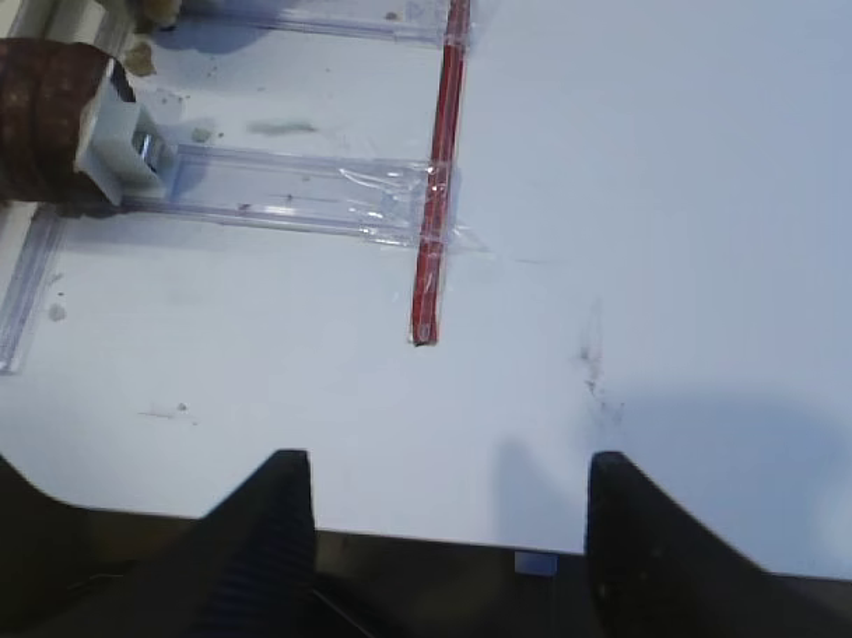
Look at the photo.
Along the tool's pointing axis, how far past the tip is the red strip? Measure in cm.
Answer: 16.8 cm.
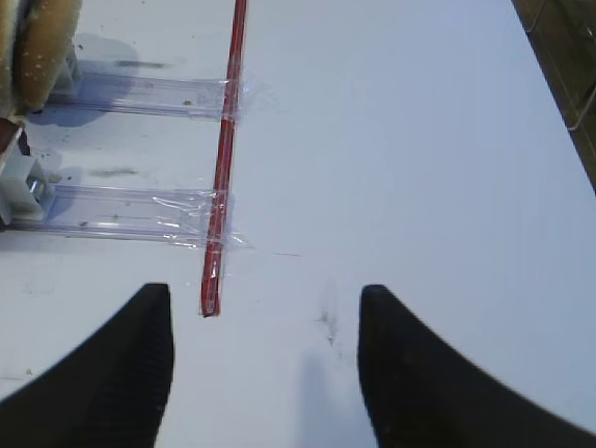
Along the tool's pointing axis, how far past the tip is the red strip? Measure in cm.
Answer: 26.9 cm.
